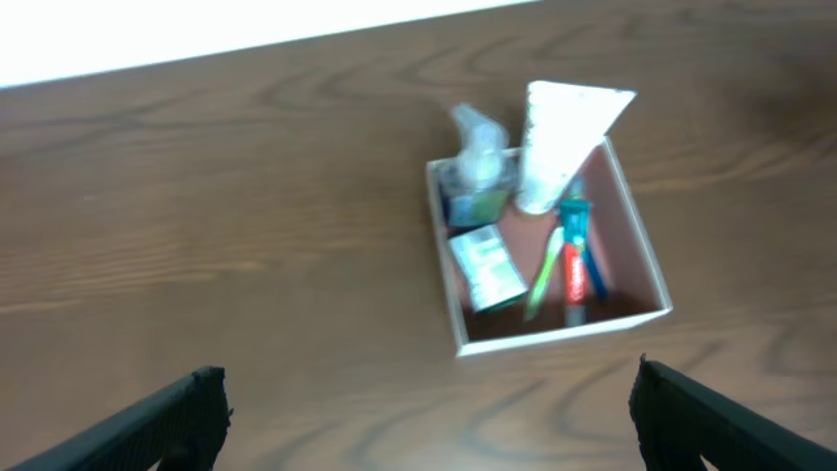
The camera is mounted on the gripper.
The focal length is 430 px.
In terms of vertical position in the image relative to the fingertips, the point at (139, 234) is further up.
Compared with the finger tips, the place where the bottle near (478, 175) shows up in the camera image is higher.
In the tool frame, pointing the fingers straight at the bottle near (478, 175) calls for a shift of 2.0 inches right and 2.1 inches down.
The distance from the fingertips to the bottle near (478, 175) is 12.7 inches.
